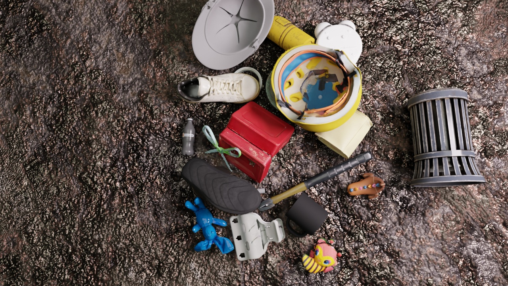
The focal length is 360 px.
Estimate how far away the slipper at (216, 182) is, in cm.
99.7
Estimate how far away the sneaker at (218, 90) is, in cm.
102.2
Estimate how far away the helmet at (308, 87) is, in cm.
93.7
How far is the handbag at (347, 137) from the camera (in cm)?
98.2
